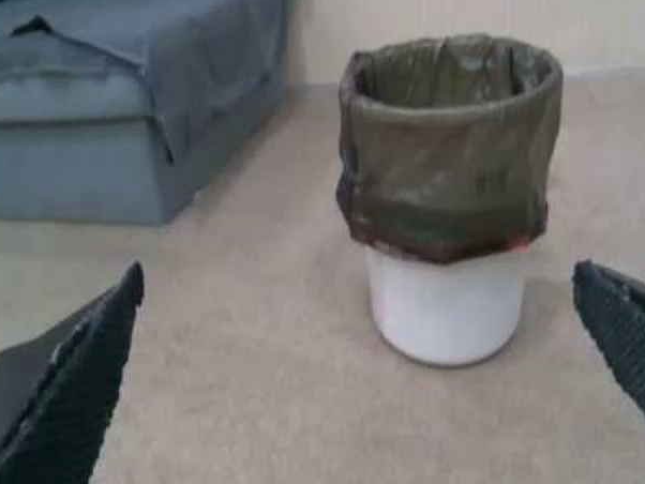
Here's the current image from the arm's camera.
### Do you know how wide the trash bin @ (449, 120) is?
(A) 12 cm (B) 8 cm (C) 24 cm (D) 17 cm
C

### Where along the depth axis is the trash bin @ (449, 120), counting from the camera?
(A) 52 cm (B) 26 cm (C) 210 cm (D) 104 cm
A

